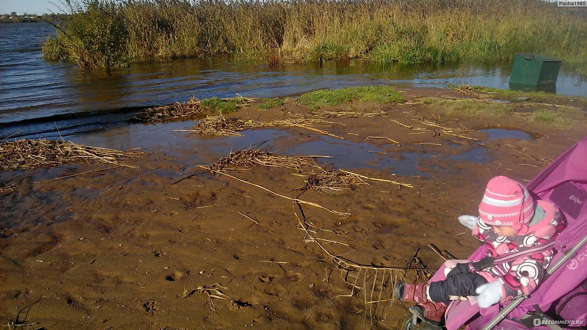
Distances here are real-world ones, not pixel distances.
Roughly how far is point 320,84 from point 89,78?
349 inches

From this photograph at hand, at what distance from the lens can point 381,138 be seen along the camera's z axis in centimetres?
722

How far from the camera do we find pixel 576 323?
248 cm

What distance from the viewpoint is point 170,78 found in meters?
15.5

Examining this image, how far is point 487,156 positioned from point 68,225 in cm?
571

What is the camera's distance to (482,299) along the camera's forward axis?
7.77ft

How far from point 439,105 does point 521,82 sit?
407cm

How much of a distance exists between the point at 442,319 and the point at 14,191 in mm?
5487

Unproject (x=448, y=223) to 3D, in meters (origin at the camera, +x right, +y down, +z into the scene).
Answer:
(1.65, 0.62, 4.38)

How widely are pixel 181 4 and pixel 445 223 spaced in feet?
74.1

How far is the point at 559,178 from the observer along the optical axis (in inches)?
112

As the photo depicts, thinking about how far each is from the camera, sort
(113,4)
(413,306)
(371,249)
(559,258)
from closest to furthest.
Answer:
(559,258)
(413,306)
(371,249)
(113,4)

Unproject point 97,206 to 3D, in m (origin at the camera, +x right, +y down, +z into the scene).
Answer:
(-2.38, 0.51, 5.00)

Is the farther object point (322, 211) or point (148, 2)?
point (148, 2)

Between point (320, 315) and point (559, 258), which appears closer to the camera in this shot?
point (559, 258)

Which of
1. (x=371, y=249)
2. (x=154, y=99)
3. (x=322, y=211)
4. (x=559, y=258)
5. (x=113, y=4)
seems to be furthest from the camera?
(x=113, y=4)

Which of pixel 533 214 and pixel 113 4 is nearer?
pixel 533 214

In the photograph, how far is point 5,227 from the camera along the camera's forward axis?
15.0 feet

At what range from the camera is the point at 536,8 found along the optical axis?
2105cm

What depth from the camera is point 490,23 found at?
1841cm

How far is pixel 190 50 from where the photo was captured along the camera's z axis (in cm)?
2142

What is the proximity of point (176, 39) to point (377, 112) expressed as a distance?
604 inches

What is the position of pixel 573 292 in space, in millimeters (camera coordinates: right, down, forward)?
(1715, 783, 2529)
